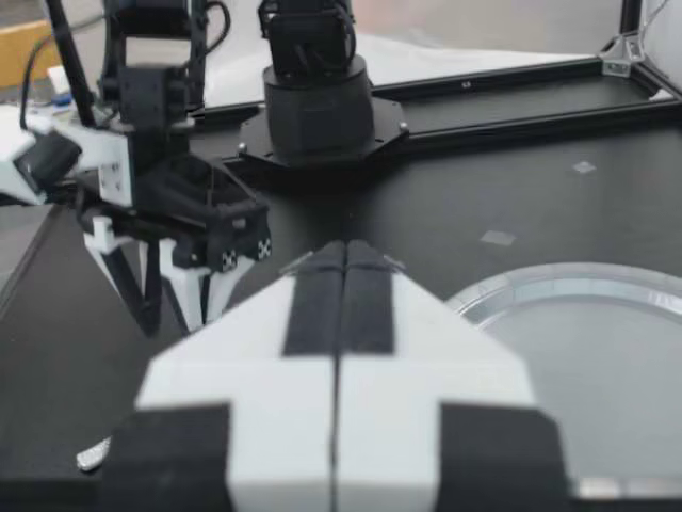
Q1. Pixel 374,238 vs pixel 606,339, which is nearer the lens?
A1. pixel 606,339

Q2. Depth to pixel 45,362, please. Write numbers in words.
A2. fifty-six centimetres

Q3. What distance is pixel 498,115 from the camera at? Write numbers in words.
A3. eighty-eight centimetres

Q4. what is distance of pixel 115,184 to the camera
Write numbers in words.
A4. forty centimetres

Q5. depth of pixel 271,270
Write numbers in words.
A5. sixty-four centimetres

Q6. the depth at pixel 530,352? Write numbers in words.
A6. fifty centimetres

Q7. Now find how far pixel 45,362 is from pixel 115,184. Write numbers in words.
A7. twenty-three centimetres

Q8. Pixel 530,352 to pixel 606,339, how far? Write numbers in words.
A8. six centimetres

